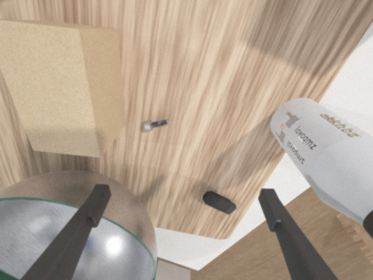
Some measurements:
Along the gripper's pointing direction, the bowl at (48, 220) lies ahead of the fingertips by 8 cm.
Relative to my fingers, the bowl is on my left.
The side-to-side move that centers the gripper on the box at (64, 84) is 8 cm to the left.
From the end effector fingertips to the plug it is 15 cm.
The off-center distance of the bottle from the gripper centerline is 9 cm to the right.
Measured at the fingertips, my distance to the bolt is 10 cm.
